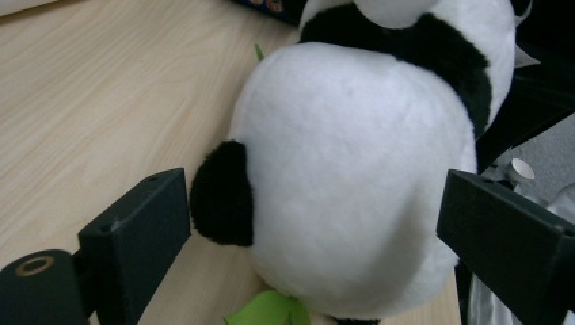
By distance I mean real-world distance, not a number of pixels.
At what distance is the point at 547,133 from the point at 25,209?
7.278ft

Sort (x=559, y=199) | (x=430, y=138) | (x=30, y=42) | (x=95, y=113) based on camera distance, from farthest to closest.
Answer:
(x=559, y=199)
(x=30, y=42)
(x=95, y=113)
(x=430, y=138)

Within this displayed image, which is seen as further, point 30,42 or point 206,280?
point 30,42

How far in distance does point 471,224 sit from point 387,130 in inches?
1.88

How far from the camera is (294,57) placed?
13.0 cm

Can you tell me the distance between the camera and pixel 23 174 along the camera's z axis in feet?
0.557

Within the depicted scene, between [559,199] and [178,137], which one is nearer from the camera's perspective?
[178,137]

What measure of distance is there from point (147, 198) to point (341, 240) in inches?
2.99

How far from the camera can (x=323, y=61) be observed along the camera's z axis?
0.416 ft

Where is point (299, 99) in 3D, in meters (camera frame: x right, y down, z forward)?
(0.005, -0.026, 0.121)

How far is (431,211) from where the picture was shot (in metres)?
0.122

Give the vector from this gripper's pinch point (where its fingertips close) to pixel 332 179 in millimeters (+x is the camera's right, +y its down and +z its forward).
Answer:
(8, -1, 4)

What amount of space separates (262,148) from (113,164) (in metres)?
0.118

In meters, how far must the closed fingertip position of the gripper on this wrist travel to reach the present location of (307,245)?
0.028

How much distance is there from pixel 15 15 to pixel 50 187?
171mm

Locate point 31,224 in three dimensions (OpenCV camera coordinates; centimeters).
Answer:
(-13.7, 3.3, 15.6)

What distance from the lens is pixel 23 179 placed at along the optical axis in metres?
0.168

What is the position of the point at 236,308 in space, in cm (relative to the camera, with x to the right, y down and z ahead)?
(-2.7, 7.8, 15.8)

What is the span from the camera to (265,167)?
4.88 inches

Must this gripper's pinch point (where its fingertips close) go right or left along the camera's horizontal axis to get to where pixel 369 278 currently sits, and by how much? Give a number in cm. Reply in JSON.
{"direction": "right", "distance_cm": 2.5}

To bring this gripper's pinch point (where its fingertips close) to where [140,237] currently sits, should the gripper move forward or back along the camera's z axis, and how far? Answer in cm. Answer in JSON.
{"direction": "back", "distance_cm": 4.5}

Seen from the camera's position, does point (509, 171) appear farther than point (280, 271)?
Yes

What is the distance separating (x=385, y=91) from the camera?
4.76 inches

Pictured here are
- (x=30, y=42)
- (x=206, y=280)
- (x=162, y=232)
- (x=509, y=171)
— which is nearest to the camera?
(x=162, y=232)

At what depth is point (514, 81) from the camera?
13.34 inches

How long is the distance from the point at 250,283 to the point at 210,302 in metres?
0.023

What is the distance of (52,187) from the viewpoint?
6.66 inches
